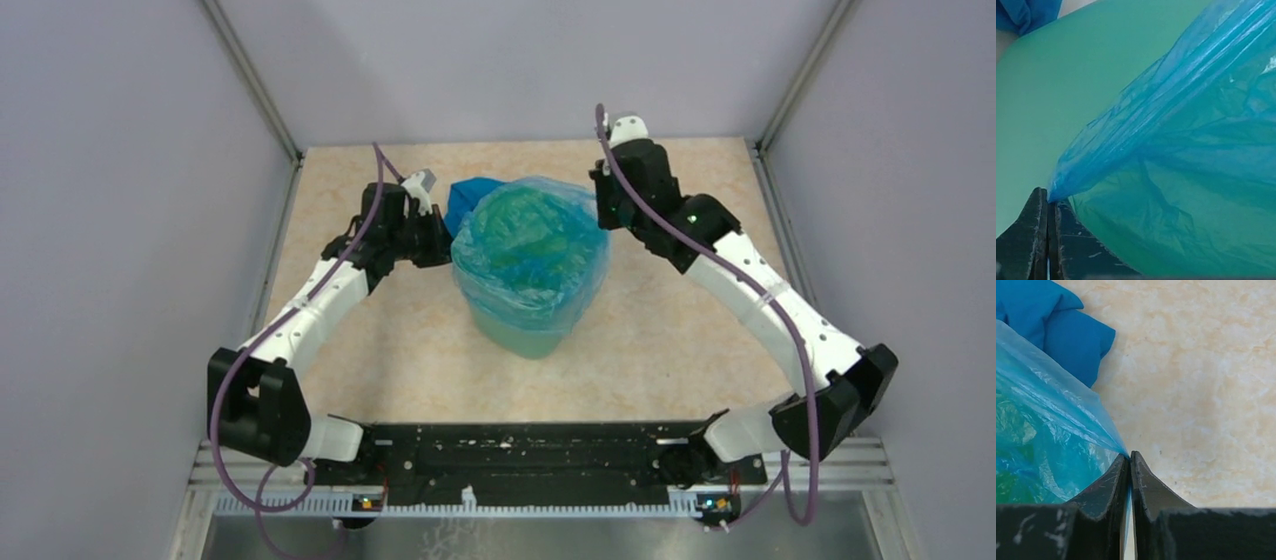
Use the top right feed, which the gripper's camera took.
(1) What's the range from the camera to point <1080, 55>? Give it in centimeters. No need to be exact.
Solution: 21 cm.
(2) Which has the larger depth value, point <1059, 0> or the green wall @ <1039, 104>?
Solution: Point <1059, 0>.
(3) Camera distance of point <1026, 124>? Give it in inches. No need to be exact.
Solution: 9 in.
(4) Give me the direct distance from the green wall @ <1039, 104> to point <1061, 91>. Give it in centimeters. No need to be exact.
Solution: 2 cm.
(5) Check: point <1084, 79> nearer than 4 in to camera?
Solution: No.
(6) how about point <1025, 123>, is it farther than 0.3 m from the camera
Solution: No.
